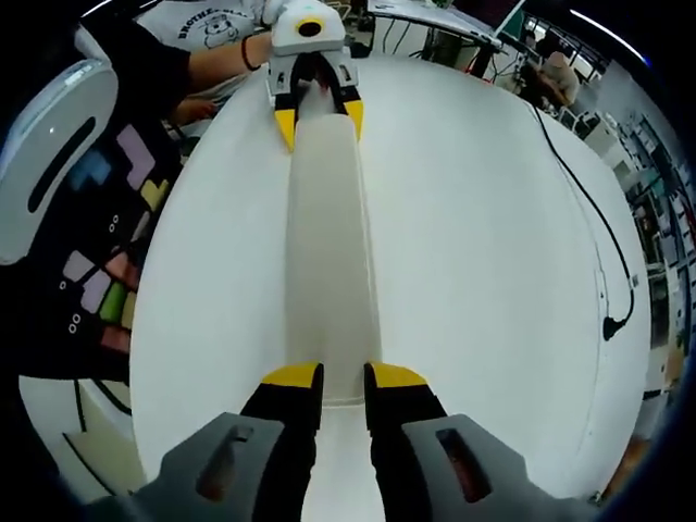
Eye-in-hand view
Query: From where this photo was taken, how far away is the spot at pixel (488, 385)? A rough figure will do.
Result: Close to 0.14 meters.
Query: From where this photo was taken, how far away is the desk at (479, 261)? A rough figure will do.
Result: Close to 0.18 meters.
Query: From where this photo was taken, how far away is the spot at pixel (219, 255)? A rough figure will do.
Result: Close to 0.17 meters.
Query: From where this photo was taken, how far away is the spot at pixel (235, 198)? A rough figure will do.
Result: Close to 0.19 meters.
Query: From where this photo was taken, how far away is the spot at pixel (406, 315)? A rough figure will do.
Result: Close to 0.16 meters.
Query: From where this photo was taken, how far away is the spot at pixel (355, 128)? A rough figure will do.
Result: Close to 0.20 meters.
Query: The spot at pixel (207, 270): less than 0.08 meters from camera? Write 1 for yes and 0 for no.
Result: 0
